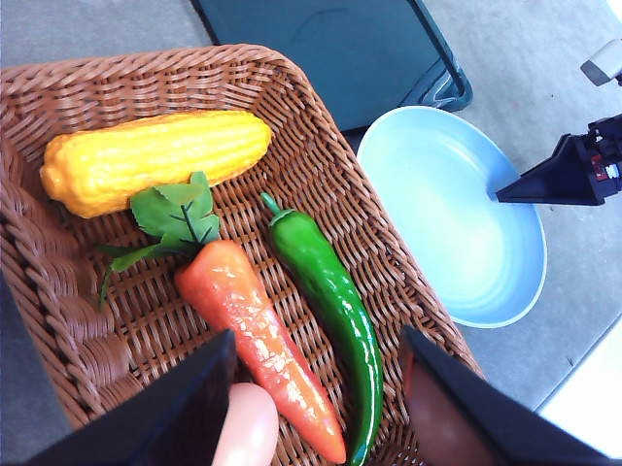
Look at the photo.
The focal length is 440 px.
If I drew a straight line from the carrot at (255,331) to the green chilli pepper at (326,302), how long would it be? Give it in cm. Digits only.
=> 5.5
Give me the depth of the corn cob at (156,156). Give it in cm. Digits only.
=> 23.2
Give the depth of the carrot at (255,331) relative to the camera. Give it in cm. Digits only.
=> 23.6
Distance of the green chilli pepper at (326,302) from the lens? Give it in cm. Digits only.
=> 27.5
What depth does the camera see pixel (73,354) at? Give it in cm. Digits only.
=> 17.6
Find the depth of pixel (214,27). Give it in cm. Digits only.
=> 35.7
